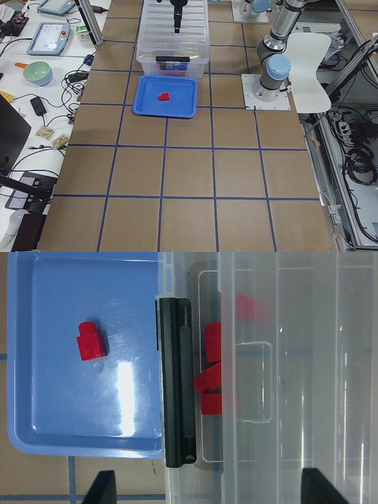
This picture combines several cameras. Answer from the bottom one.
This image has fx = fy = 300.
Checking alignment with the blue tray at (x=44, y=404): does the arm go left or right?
left

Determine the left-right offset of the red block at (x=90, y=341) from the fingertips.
left: 15.7cm

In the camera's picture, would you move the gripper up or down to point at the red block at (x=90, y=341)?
up

